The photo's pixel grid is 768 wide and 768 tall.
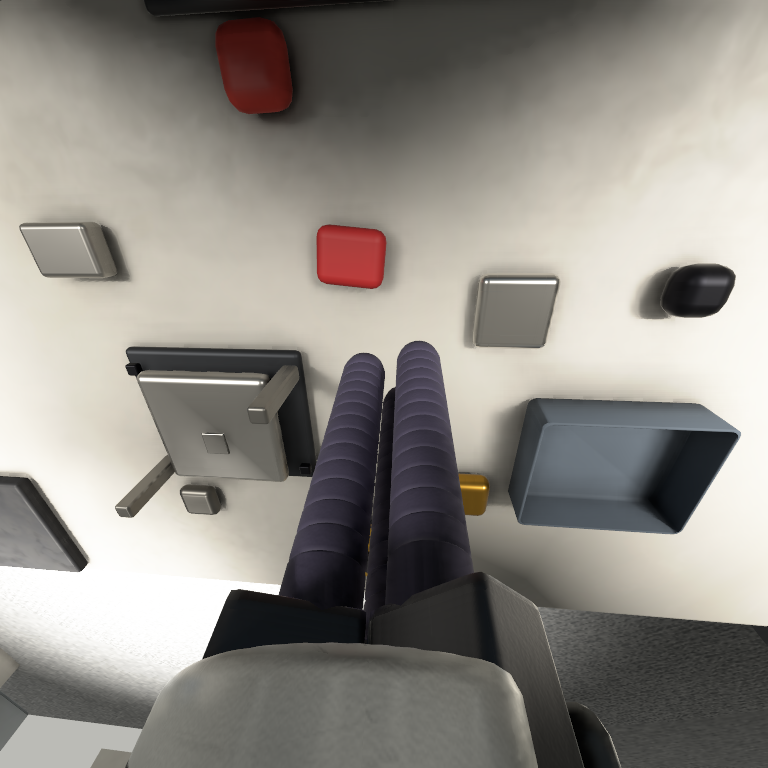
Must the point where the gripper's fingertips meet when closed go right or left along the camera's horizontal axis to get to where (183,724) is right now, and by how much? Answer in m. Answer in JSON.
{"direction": "left", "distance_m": 0.026}

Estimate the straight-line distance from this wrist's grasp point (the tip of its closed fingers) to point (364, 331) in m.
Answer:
0.171

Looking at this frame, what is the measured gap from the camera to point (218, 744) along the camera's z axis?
31mm

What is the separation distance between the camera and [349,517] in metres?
0.073

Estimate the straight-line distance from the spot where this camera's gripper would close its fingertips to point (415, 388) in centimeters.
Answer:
4.1

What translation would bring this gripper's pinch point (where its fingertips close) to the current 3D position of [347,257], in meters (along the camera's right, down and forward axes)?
(-0.033, -0.092, 0.114)

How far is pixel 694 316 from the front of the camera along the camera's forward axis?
0.250 m

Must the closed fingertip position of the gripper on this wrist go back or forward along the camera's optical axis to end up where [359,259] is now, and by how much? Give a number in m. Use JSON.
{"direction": "forward", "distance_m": 0.114}

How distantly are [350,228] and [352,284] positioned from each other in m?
0.041

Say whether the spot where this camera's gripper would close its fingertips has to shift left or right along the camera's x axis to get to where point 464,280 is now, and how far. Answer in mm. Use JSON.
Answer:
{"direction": "right", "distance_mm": 63}

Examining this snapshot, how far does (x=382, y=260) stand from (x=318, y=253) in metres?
0.050

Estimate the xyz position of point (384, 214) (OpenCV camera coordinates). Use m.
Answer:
(0.000, -0.133, 0.258)

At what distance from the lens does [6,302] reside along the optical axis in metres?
0.324

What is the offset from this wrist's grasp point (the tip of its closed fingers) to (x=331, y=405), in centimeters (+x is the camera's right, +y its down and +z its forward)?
(-6.0, 2.9, 20.6)

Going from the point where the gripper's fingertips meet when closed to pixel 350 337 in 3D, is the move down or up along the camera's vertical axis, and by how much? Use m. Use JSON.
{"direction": "up", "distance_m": 0.038}

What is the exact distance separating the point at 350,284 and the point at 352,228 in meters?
0.041

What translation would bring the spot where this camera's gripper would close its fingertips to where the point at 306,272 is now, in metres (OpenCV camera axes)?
(-0.072, -0.090, 0.143)

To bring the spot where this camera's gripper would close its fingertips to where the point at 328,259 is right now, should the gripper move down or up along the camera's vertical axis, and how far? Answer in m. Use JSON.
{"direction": "up", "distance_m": 0.091}

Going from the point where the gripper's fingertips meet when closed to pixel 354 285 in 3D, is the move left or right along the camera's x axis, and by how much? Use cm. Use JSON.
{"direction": "left", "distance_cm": 2.9}

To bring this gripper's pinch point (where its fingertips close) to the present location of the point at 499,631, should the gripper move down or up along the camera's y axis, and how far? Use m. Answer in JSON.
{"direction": "down", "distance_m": 0.038}
